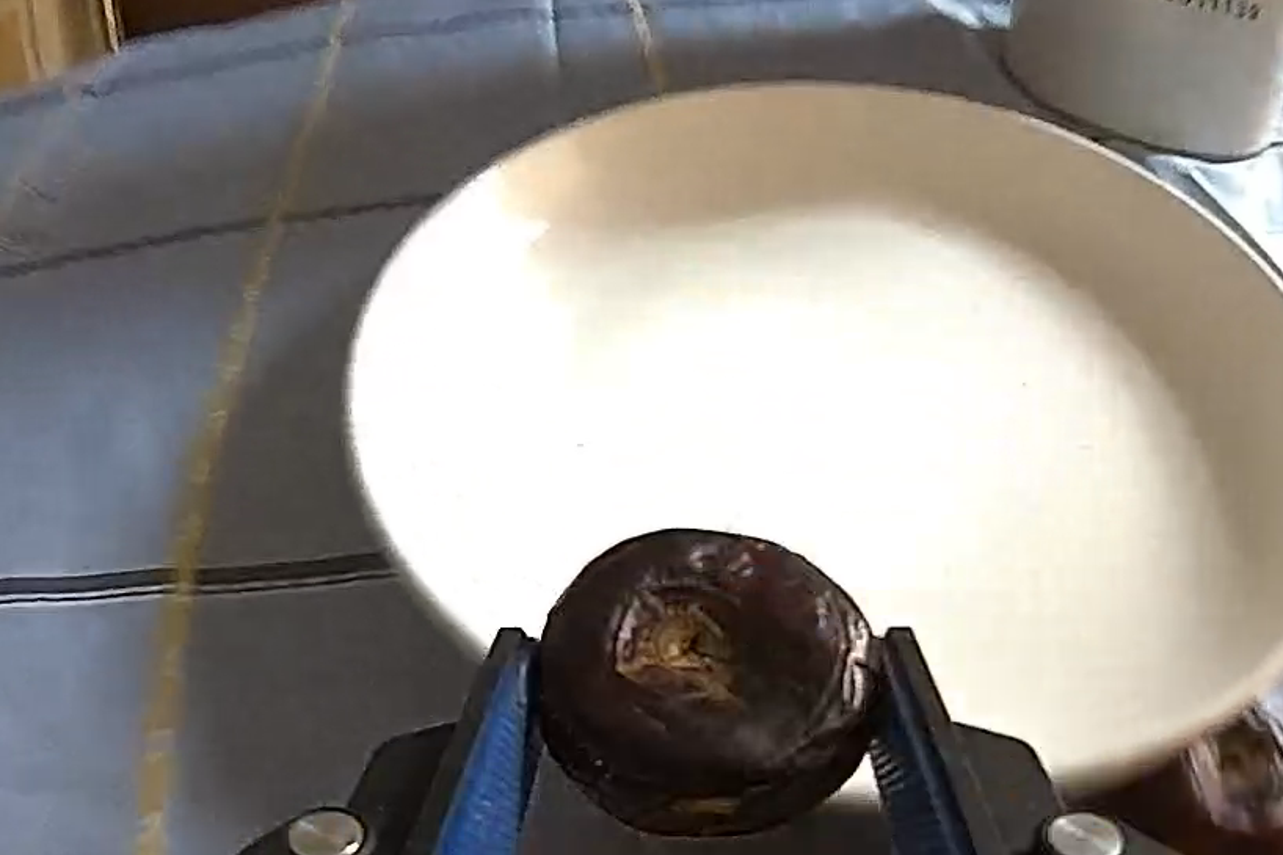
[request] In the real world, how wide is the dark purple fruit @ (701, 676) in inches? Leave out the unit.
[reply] 1.5
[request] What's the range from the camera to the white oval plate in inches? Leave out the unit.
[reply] 10.7
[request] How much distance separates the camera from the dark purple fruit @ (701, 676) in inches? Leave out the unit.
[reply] 4.2
